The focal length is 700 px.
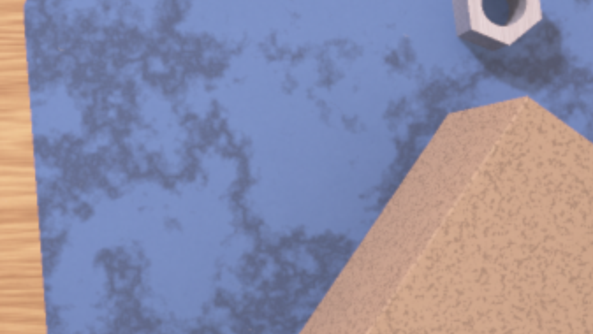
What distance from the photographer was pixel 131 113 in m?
0.312

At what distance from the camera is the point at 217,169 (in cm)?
31.8

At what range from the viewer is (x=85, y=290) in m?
0.308

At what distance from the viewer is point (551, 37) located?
343mm

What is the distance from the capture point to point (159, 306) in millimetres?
313

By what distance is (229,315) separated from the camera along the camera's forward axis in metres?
0.318

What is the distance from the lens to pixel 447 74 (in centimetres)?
33.5

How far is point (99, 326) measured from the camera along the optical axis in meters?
0.309

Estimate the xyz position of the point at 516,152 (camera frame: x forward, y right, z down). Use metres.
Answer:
(0.258, 0.078, -0.005)

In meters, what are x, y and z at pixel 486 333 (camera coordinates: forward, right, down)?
(0.256, 0.069, 0.061)

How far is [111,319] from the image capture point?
310 mm
